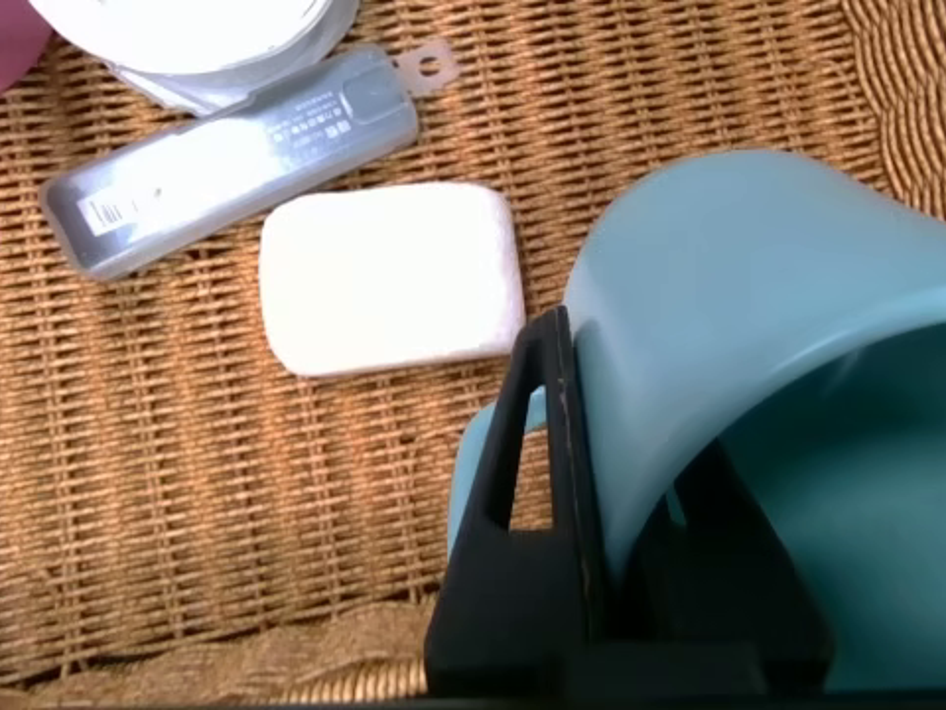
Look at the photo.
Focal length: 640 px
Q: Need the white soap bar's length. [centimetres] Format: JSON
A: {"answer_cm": 8.3}
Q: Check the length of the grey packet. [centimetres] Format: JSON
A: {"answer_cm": 12.7}
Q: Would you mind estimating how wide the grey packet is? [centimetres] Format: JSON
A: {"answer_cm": 3.6}
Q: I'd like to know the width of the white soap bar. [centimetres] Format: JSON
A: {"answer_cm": 5.9}
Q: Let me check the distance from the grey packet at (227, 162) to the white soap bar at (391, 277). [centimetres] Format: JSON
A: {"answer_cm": 7.2}
